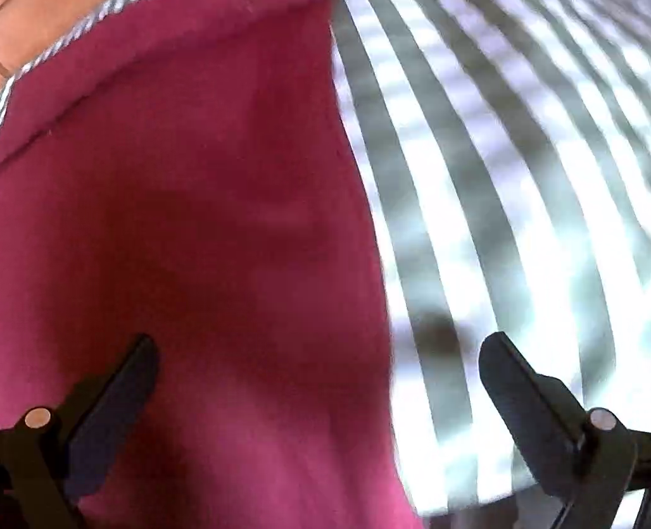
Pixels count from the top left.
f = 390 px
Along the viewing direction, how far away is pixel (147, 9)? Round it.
11 in
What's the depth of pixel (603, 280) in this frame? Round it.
5 in
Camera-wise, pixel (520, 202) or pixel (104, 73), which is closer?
pixel (520, 202)
